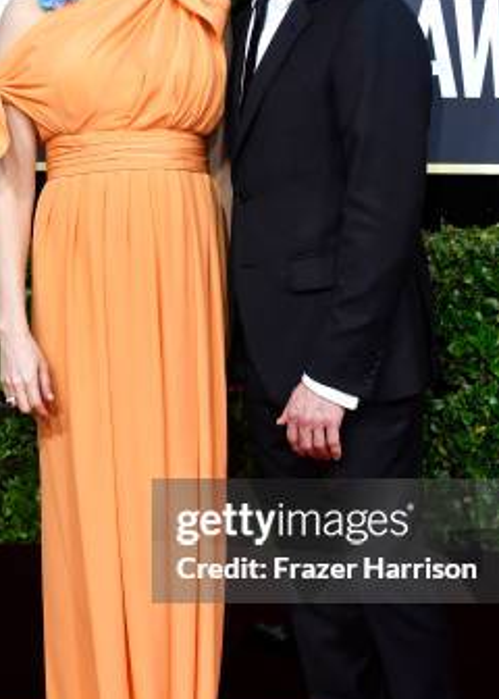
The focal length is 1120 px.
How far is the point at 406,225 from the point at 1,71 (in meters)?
0.80

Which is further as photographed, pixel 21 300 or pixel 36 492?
pixel 36 492

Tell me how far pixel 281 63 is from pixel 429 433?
3.93 ft

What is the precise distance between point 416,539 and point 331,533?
0.71ft

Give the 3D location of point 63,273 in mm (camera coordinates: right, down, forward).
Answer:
(-361, -148, 2155)

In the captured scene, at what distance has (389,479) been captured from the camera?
2128 millimetres

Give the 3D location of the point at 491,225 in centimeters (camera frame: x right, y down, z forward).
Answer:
(69, -35, 317)

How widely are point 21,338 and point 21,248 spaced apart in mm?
180

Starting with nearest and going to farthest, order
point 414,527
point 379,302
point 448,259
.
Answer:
point 379,302 < point 414,527 < point 448,259

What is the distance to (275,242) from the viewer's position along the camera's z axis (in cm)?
206

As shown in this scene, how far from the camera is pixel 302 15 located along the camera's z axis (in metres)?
2.00

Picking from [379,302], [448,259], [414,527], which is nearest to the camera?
[379,302]

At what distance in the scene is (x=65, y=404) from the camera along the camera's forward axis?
2210 millimetres

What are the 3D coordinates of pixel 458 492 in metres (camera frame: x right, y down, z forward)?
(0.53, 0.36, 2.87)

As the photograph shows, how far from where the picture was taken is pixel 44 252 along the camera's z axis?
7.12 ft

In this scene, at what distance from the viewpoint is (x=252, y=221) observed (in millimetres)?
2085

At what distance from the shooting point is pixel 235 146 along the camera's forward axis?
211 cm

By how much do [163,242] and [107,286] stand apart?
0.14 meters

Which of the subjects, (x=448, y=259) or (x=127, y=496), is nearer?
(x=127, y=496)

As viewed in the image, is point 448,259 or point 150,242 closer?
point 150,242

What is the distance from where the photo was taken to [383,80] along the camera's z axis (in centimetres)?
191

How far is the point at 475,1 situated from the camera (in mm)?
2831

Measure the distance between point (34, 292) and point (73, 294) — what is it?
0.11m
